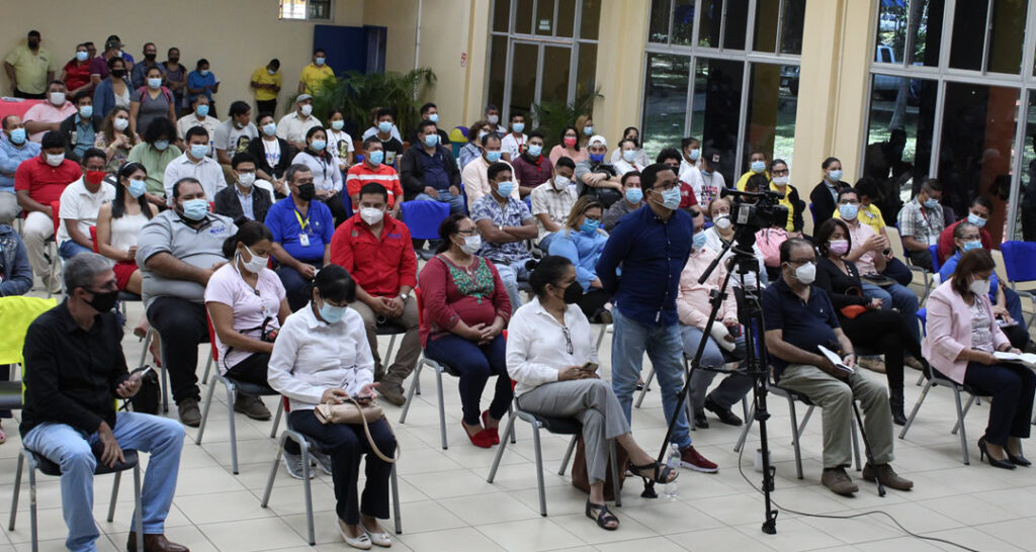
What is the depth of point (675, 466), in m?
6.166
